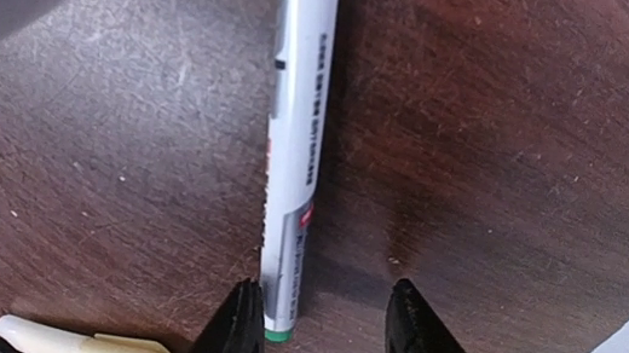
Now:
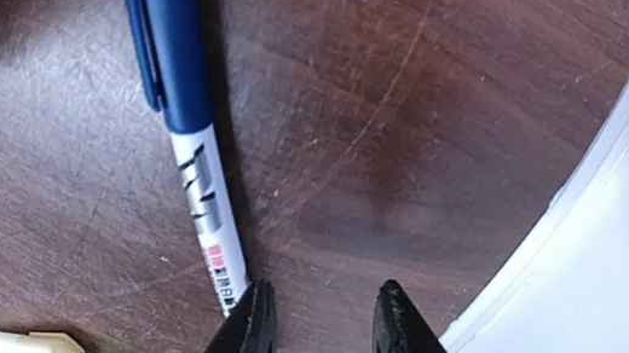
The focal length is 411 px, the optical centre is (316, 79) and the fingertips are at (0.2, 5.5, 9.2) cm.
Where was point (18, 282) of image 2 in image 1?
[110, 278]
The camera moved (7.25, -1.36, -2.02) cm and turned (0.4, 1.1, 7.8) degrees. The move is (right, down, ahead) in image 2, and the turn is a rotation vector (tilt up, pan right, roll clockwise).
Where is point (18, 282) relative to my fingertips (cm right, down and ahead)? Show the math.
Same point in image 1: (110, 278)
Lens distortion: too large to triangulate
Depth by eye ≈ 13.6 cm
Right of the camera ≈ -13.5 cm
Down from the camera ≈ 9.2 cm
From the fingertips = (right, down, depth) - fingertips = (-13.5, 9.2, 13.6) - (0.2, 5.5, 9.2) = (-13.7, 3.7, 4.4) cm
Between the fingers? no
